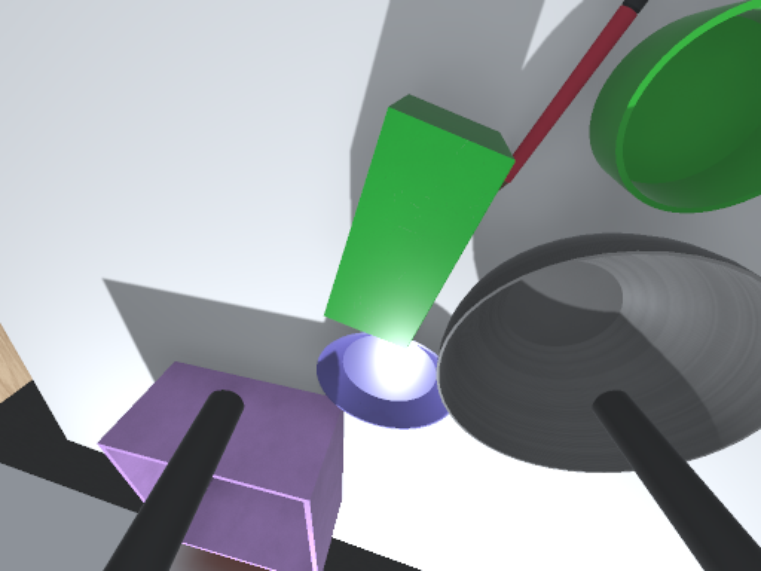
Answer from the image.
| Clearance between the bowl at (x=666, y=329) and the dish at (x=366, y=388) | 19 mm |
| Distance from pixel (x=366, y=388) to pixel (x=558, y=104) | 237 mm |
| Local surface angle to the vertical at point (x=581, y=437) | 17 deg |
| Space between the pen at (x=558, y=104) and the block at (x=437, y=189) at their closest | 8 mm |
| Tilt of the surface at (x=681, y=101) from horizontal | 0 deg |
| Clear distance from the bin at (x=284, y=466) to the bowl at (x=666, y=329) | 129 mm |
